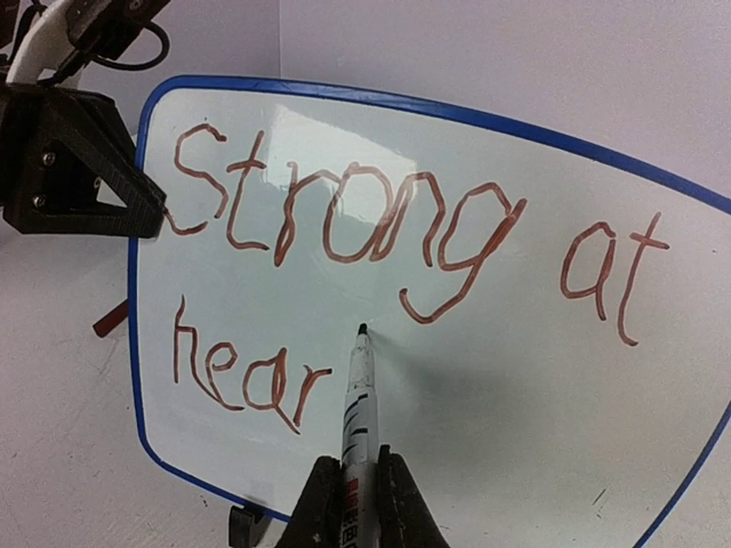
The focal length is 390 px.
> Order point <645, 19> and point <671, 454> by distance to the camera: which is closest?
point <671, 454>
> From the camera, how far is point <362, 38>? Roughly is fine.
577 mm
> depth of point <456, 112>
Roughly is fine.
121 mm
> how far away is point <121, 442> from the camera in this shot
Roughly is fine.
224 mm
> Camera-to-point <356, 180> range? Roughly is fine.
134 mm
> Give me the depth of point <690, 215>. Roughly is fine.
108 mm
> If you stretched a string from point <456, 112> straight to point <356, 180>, how long would it be? Roughly is fine.
42 mm
